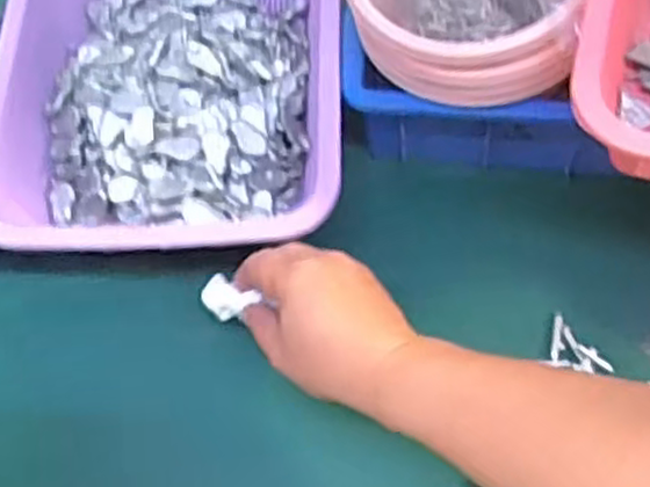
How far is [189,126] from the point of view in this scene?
53.8 centimetres

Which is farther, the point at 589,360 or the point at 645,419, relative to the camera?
the point at 589,360

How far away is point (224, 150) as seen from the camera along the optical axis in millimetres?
536

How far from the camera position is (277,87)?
1.824 ft

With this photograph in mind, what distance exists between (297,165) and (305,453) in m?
0.187

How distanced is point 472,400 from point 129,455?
0.711 ft

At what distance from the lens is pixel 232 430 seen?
1.617ft

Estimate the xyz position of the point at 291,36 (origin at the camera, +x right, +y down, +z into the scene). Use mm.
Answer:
(-24, -149, 607)

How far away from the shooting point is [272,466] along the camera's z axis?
48.7 cm

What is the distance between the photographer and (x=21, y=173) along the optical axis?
547 mm

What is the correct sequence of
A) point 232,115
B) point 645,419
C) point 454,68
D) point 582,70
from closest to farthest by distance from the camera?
point 645,419
point 582,70
point 454,68
point 232,115

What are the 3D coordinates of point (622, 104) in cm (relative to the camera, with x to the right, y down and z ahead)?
(16.6, -7.8, 46.6)

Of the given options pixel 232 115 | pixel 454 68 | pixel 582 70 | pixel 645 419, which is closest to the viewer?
pixel 645 419

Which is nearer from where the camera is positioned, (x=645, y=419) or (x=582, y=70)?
(x=645, y=419)

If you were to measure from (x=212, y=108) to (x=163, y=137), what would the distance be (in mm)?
37

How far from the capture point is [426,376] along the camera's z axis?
0.393 metres

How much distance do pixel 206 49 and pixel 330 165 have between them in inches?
5.30

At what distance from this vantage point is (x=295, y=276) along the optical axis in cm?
43.8

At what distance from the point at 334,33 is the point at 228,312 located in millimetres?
187

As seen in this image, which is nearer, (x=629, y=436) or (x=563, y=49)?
(x=629, y=436)

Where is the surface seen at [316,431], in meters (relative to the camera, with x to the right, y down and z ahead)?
(-0.005, 0.107, 0.489)

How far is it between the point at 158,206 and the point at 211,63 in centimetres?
10.7

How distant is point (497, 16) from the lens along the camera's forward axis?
1.619 feet
